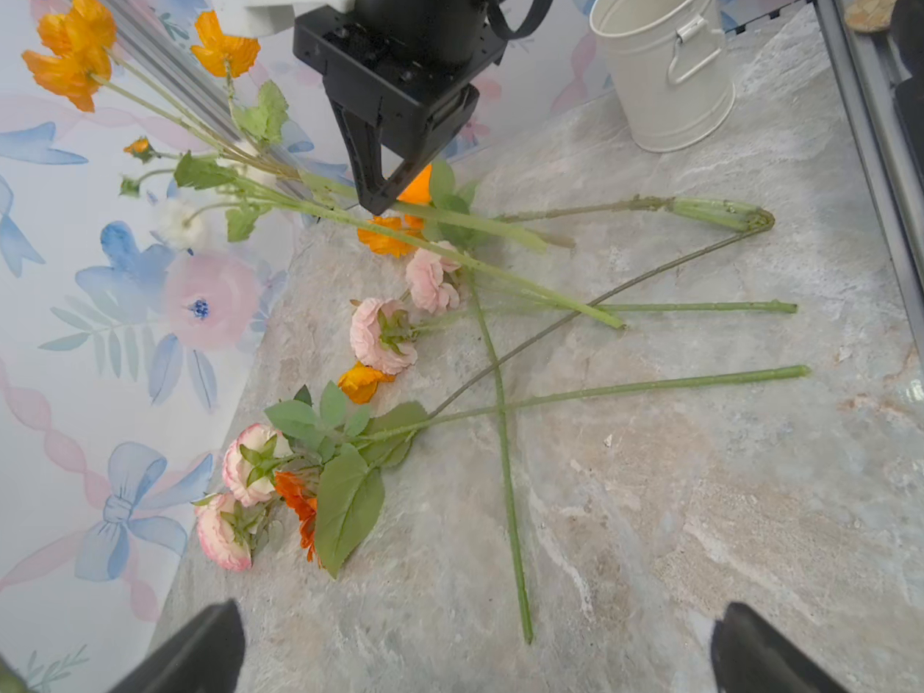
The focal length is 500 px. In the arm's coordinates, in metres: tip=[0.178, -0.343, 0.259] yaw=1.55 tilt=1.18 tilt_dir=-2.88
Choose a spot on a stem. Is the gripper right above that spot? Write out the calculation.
Stem: pixel (504, 447)
Going straight down, the gripper lands at: (732, 691)
Error right in the image ≈ -0.127 m
Error up in the image ≈ 0.161 m
Image right, in the arm's axes = (cos(yaw), sin(yaw)) = (cos(1.55), sin(1.55)) = (0.021, 1.000)
Image up, in the arm's axes = (-sin(yaw), cos(yaw)) = (-1.000, 0.021)
Move = error right * image right + error up * image up = -0.127 * (0.021, 1.000) + 0.161 * (-1.000, 0.021) = (-0.164, -0.124) m
Goal = tip + move = (0.178, -0.343) + (-0.164, -0.124) = (0.014, -0.467) m
Distance to move = sqrt((-0.164)^2 + (-0.124)^2) = 0.206 m
Lined up (within 0.02 m)? 0.206 >= 0.02, so no
